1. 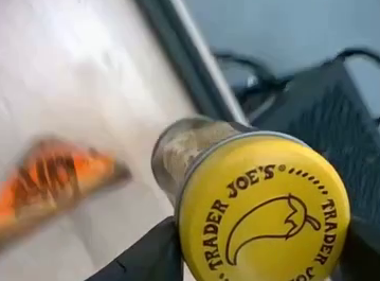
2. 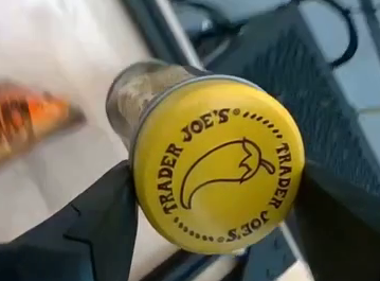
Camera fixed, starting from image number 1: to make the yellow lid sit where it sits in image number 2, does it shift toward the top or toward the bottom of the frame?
toward the top
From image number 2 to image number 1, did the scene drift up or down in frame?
down
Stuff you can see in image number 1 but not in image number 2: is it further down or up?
up
